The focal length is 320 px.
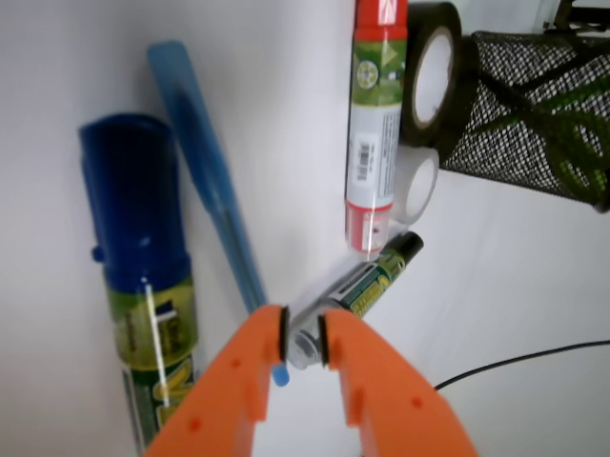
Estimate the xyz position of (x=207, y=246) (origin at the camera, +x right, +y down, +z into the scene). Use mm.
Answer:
(-34, 4, 102)

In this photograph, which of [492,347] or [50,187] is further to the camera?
[492,347]

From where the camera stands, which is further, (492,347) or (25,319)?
(492,347)

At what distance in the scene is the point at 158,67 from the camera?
0.073 metres

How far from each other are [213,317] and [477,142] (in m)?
0.185

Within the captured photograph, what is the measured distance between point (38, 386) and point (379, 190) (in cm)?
12.9

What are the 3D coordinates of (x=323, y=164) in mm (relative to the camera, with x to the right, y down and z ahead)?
(3, -30, 136)

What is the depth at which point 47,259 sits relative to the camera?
0.071 metres

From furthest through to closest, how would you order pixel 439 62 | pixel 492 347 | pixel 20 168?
1. pixel 492 347
2. pixel 439 62
3. pixel 20 168

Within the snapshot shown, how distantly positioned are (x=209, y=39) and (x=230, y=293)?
0.261 feet

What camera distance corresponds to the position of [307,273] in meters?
0.156

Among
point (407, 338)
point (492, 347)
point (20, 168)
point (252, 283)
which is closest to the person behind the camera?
point (20, 168)

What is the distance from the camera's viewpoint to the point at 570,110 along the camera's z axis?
0.553 ft

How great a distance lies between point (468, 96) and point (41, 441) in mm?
240

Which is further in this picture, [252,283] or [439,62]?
[439,62]

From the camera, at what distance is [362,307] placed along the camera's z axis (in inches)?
6.85

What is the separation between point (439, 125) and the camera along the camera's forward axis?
18.2 centimetres

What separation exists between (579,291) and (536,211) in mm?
152

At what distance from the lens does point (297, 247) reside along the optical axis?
14.3 cm

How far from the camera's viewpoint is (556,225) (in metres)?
0.495

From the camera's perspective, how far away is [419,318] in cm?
39.0

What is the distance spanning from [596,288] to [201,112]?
25.20 inches

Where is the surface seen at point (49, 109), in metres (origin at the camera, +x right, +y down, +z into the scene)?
(-0.052, -0.024, 0.062)
